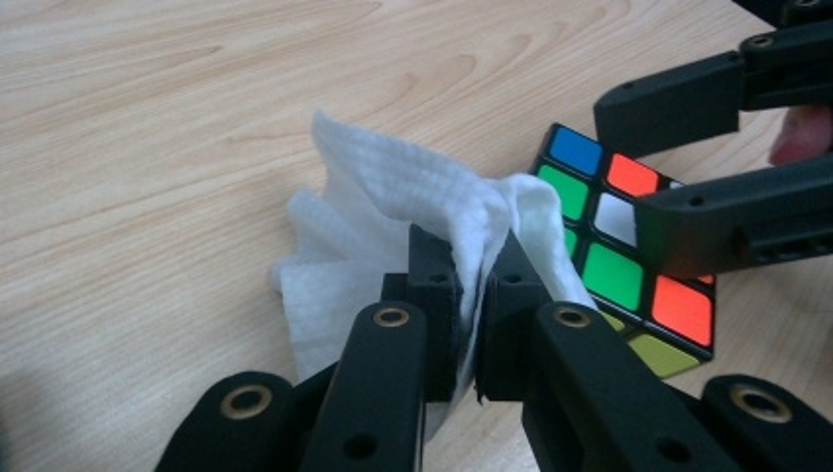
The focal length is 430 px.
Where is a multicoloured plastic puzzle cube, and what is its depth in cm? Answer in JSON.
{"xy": [657, 307], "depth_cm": 10.0}
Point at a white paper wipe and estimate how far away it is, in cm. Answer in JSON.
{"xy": [397, 185], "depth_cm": 9.3}
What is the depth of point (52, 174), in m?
0.15
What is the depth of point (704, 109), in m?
0.12
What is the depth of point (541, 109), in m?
0.23
